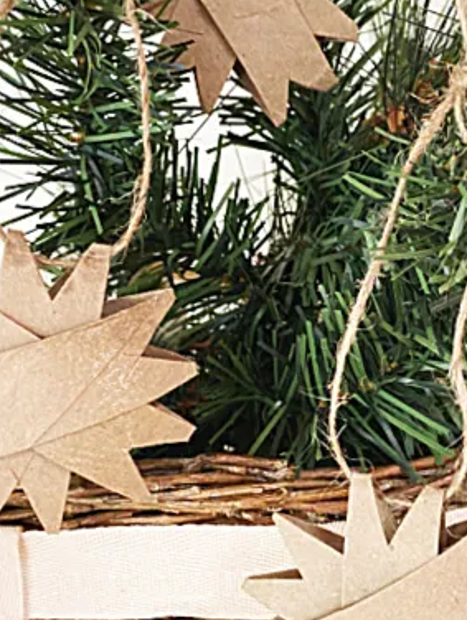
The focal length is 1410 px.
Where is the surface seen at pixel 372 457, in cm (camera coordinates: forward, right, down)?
(49, 5, 5)

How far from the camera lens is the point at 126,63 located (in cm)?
46

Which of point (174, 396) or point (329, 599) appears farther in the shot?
point (174, 396)

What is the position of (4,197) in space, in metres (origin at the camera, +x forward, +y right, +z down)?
(0.47, -0.08, -0.04)

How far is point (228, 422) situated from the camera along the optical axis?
1.65 ft

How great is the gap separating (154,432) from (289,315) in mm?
90

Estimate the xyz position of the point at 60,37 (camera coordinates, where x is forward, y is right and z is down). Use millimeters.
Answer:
(449, -54, -86)

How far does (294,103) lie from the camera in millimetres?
517

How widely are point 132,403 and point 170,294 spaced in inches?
1.4

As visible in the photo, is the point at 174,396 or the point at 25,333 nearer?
the point at 25,333

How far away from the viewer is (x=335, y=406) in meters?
0.42

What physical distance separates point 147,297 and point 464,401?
4.0 inches

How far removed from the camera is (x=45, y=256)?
50cm

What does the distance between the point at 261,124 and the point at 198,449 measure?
0.13 m

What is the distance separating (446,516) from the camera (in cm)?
47

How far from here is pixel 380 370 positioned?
47cm

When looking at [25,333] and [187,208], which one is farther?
[187,208]

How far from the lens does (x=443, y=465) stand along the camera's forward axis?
48 cm

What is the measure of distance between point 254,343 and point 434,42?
13 cm

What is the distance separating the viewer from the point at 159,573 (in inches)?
18.4

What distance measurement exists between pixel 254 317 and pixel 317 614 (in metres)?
0.12
